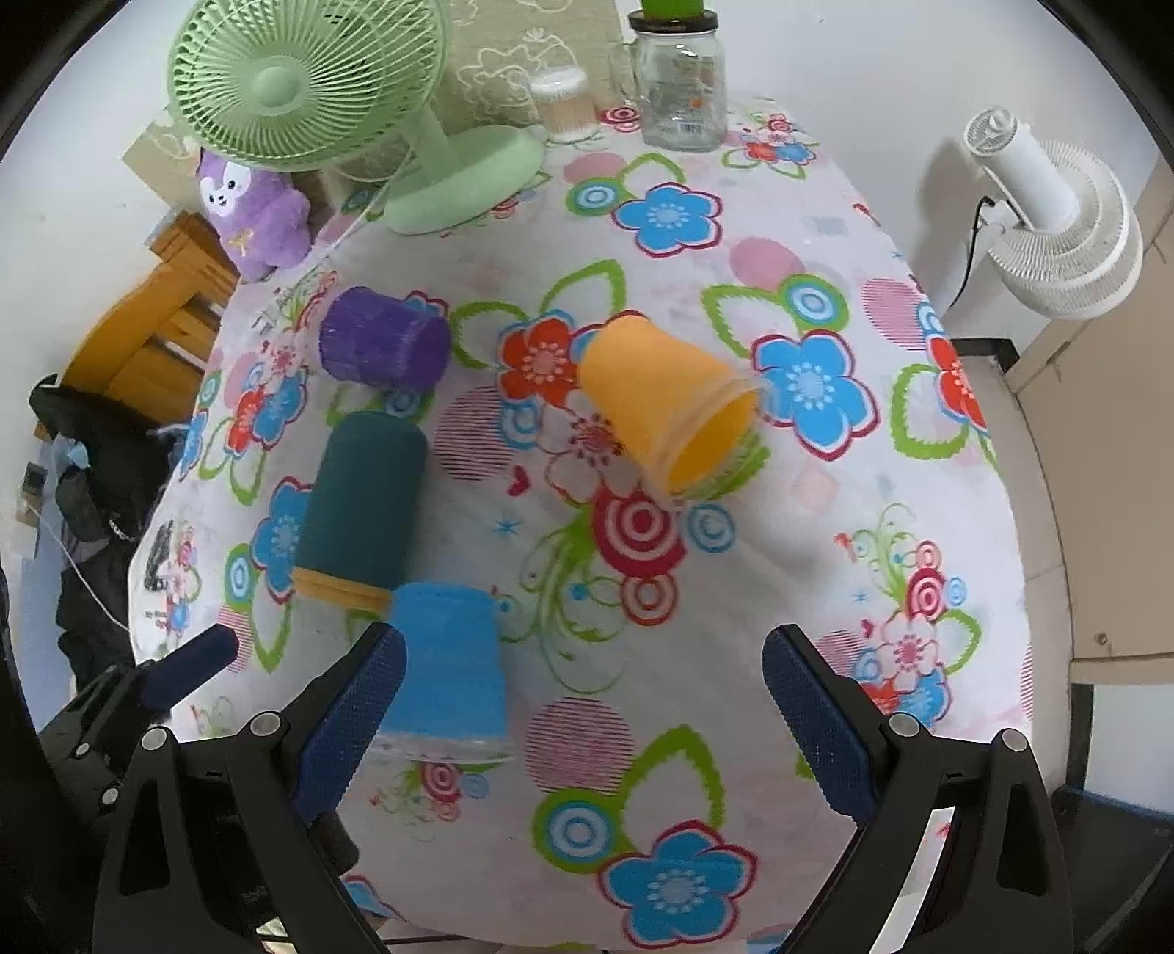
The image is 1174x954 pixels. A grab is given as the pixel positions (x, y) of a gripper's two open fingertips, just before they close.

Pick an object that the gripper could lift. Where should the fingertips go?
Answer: [[351, 401], [427, 293]]

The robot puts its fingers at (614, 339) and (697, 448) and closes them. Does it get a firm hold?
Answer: No

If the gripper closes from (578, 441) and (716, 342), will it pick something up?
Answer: Yes

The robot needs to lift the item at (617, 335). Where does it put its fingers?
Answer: [[597, 436], [721, 357]]

